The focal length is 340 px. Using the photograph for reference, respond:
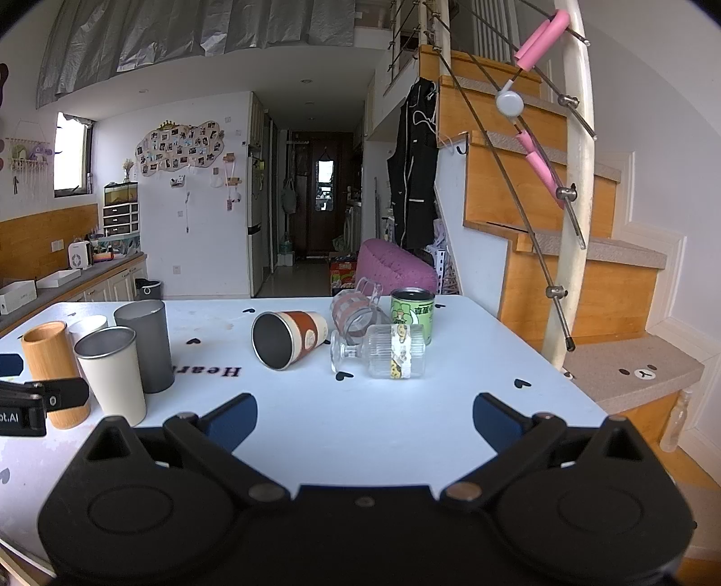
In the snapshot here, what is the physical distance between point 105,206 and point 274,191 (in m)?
2.162

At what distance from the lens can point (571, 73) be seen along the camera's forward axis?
383mm

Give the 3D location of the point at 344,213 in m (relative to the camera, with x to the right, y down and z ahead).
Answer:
(-0.336, -1.377, 4.539)

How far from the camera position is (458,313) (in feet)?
2.304

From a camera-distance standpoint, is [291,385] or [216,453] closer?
[216,453]

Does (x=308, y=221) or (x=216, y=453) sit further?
(x=308, y=221)

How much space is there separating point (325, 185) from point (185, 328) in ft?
13.994

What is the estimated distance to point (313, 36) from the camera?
1481 millimetres

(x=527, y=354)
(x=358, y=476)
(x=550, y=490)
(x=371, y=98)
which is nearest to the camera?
(x=550, y=490)

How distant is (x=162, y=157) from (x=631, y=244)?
3.356 metres

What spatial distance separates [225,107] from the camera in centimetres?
237.3

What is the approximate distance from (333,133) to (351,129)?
28.5 cm

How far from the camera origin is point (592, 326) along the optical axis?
71.1 centimetres

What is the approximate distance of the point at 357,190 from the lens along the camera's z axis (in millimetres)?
4265

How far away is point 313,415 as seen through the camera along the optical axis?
0.369 metres

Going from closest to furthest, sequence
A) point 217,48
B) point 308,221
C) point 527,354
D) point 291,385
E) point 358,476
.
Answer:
point 358,476
point 291,385
point 527,354
point 217,48
point 308,221

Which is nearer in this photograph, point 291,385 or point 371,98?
point 291,385

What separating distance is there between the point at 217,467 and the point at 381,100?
224.0 cm

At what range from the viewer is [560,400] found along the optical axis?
39.3 centimetres

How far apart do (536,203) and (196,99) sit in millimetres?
2982

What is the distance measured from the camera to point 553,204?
0.822m

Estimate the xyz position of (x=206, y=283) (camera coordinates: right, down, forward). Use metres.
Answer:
(-1.507, -0.275, 2.866)

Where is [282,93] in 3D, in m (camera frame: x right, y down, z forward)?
(-0.781, -1.997, 2.511)
